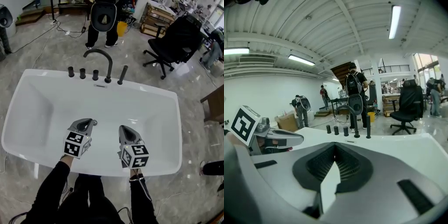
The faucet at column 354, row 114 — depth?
About 51 centimeters.
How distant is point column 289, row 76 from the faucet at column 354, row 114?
About 380 centimeters.
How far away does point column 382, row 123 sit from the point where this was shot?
About 174 centimeters.
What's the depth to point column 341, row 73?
About 384 centimeters.
